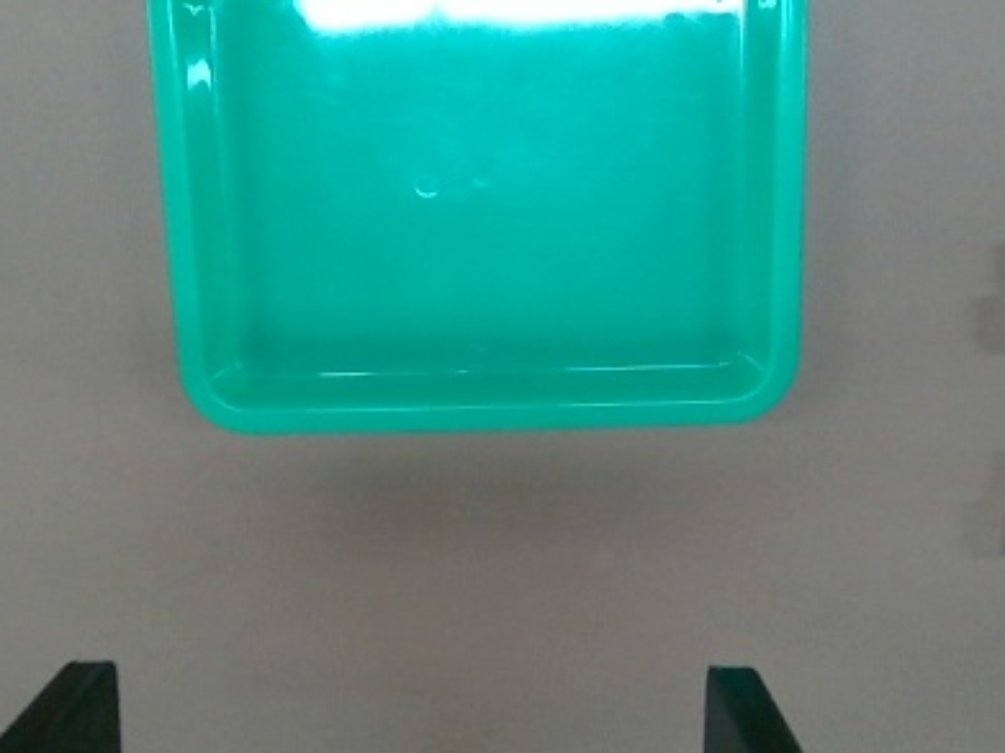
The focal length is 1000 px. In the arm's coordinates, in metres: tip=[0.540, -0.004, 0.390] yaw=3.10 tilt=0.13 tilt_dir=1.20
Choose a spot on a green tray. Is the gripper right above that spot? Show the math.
Green tray: pixel (484, 158)
Where the gripper would land: (489, 275)
Offset right in the picture ≈ -0.002 m
Offset up in the picture ≈ 0.064 m
Picture right, in the arm's axes = (cos(yaw), sin(yaw)) = (cos(3.10), sin(3.10)) = (-0.999, 0.042)
Picture up, in the arm's axes = (-sin(yaw), cos(yaw)) = (-0.042, -0.999)
Move = offset right × picture right + offset up × picture up = -0.002 × (-0.999, 0.042) + 0.064 × (-0.042, -0.999) = (-0.001, -0.064) m
New position = tip + move = (0.540, -0.004) + (-0.001, -0.064) = (0.539, -0.068) m
Length of the move = √((-0.001)² + (-0.064)²) = 0.064 m
Lined up (within 0.02 m)? 0.064 ≥ 0.02, so no
